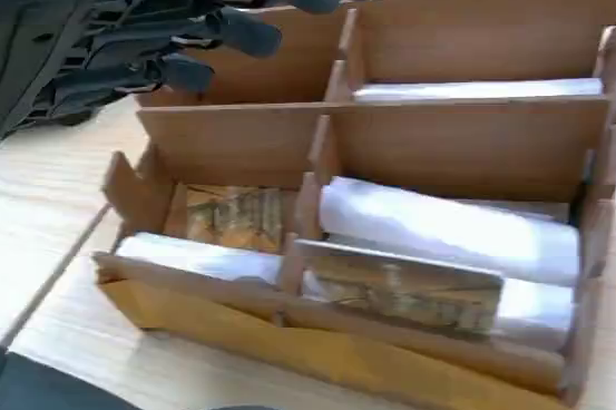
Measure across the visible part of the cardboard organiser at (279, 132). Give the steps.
Physical span ≈ 19.8 cm
Edge pixels: (149, 140), (611, 213)
Span in pixels = √((611 - 149)² + (213 - 140)²) = 468 px
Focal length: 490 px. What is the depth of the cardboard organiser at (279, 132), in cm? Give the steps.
Distance from the camera = focal length · physical span / span in pixels = 490 · 19.8 / 468 = 20.7 cm
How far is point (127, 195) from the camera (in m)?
0.239
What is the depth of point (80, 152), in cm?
41.6
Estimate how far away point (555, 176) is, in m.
0.191
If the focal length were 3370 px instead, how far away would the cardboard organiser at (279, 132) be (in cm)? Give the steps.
Distance from the camera = focal length · physical span / span in pixels = 3370 · 19.8 / 468 = 142.6 cm
